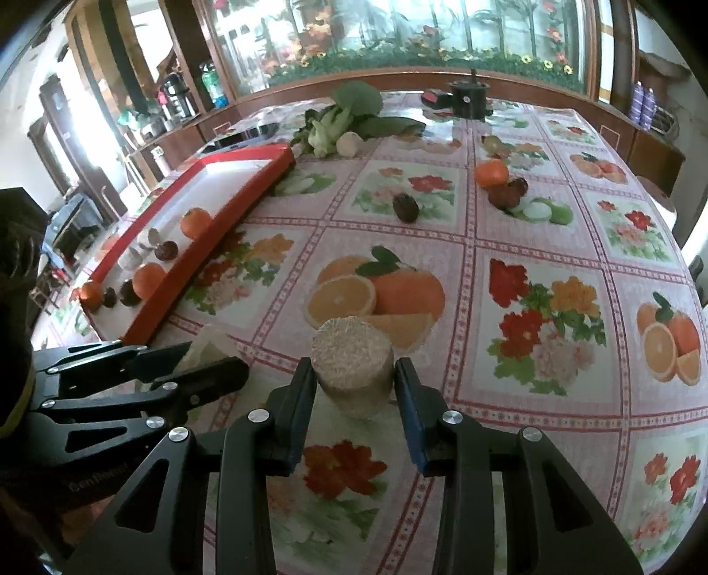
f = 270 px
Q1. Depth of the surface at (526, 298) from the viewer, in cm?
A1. It's roughly 15.3 cm from the lens.

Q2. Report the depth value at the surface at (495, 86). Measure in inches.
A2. The depth is 30.3 in.

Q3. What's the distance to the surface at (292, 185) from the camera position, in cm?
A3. 28.0 cm from the camera.

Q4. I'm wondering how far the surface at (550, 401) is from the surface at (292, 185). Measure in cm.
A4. Looks like 30.2 cm.

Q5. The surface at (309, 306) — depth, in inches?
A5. I'd estimate 7.2 in.

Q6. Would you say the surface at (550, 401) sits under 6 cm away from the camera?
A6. No.

